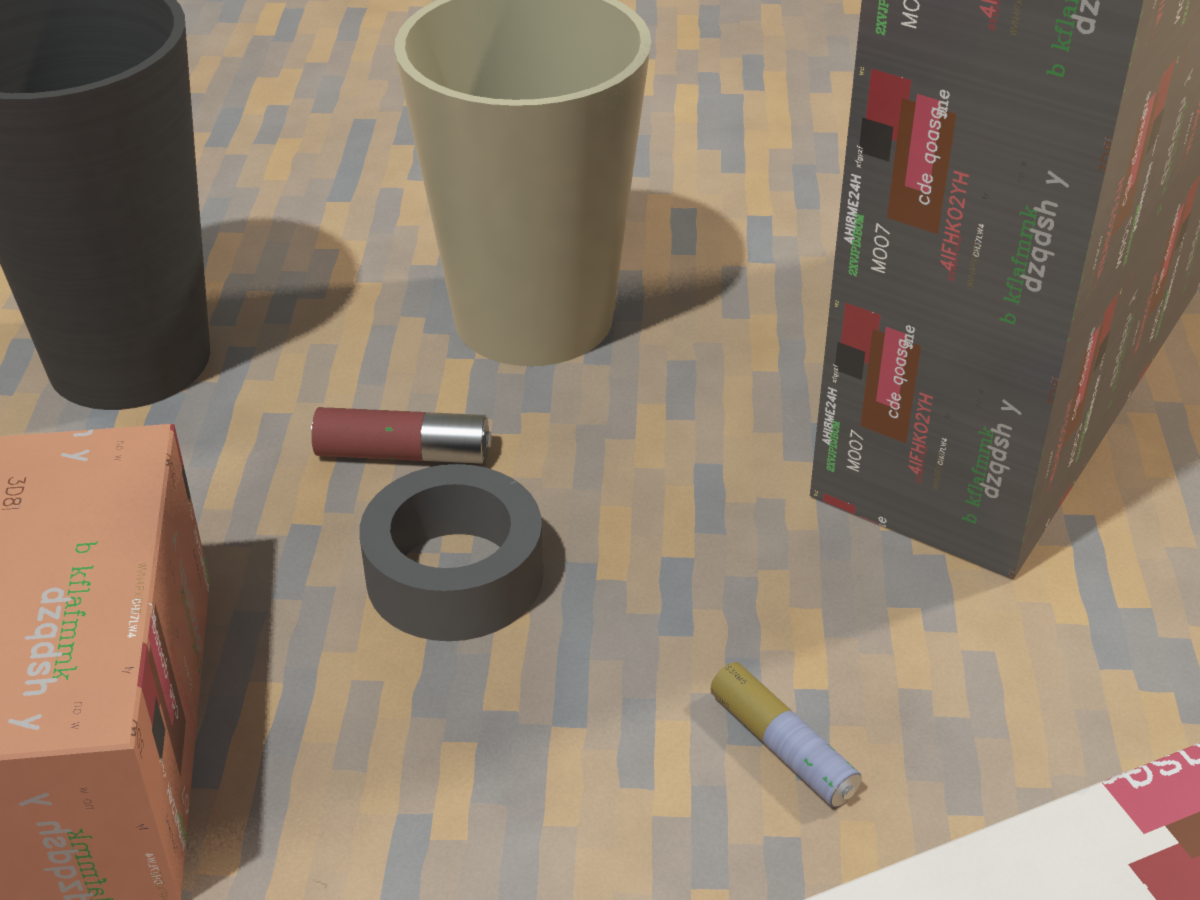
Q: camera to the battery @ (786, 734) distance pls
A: The battery @ (786, 734) sits about 40.5 centimeters away.
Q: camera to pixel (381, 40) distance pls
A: Pixel (381, 40) sits about 68.9 centimeters away.
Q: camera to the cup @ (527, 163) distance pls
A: The cup @ (527, 163) sits about 46.9 centimeters away.
